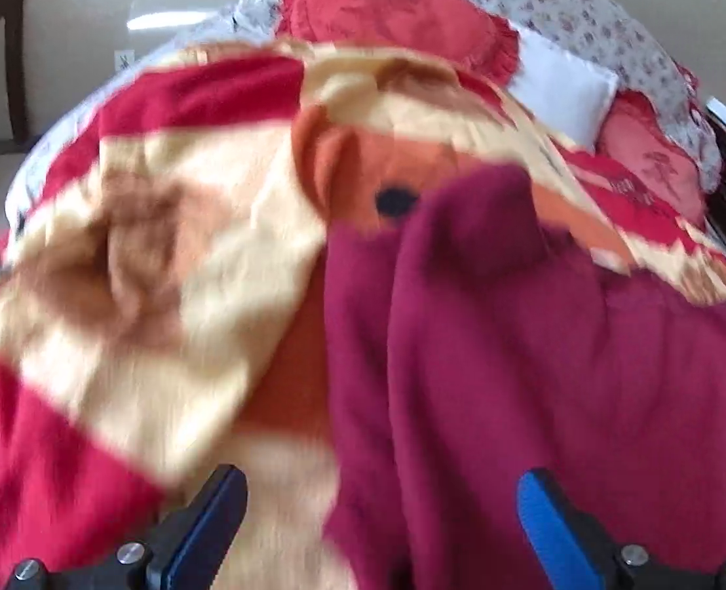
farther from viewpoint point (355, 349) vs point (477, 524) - Point (355, 349)
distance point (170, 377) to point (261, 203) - 11.8 centimeters
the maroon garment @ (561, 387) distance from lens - 17.8 centimeters
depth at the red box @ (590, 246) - Not found
